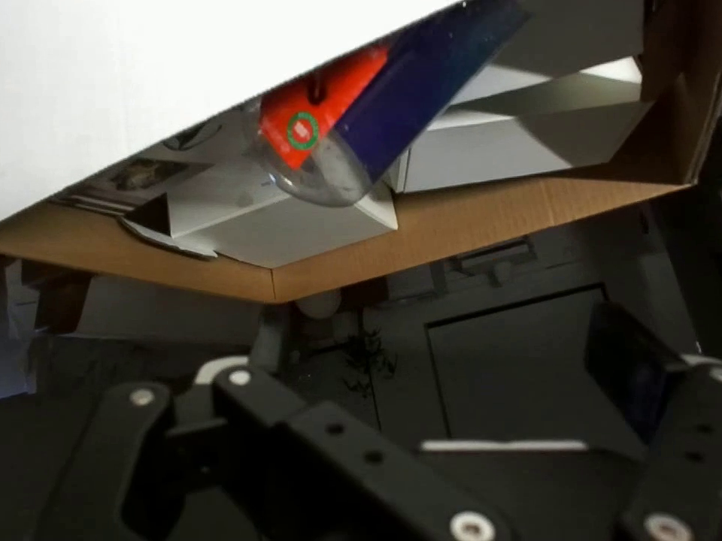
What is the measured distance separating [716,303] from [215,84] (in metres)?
2.471

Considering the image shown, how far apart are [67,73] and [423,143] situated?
0.707 feet

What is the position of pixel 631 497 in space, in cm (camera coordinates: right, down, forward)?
(3.7, 3.1, 7.7)

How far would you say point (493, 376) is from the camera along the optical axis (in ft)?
10.242

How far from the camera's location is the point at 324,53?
0.679ft

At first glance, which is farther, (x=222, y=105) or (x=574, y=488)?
(x=222, y=105)

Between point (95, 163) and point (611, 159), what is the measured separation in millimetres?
380

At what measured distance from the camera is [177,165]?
1.082 ft

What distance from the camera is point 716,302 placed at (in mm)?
2216

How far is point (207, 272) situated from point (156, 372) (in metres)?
3.062

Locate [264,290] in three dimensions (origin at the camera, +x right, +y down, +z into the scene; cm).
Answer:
(-9.5, 2.0, 53.6)

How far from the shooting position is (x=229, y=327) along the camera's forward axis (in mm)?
2607

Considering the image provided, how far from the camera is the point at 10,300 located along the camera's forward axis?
2.263 m

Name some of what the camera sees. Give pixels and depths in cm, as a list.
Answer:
- tipped bottle (385,104): 23.6 cm

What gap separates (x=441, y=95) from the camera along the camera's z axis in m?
0.242

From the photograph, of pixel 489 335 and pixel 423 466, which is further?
pixel 489 335

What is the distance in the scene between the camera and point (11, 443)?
2.731m

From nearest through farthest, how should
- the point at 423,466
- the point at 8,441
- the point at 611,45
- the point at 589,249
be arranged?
the point at 423,466
the point at 611,45
the point at 8,441
the point at 589,249
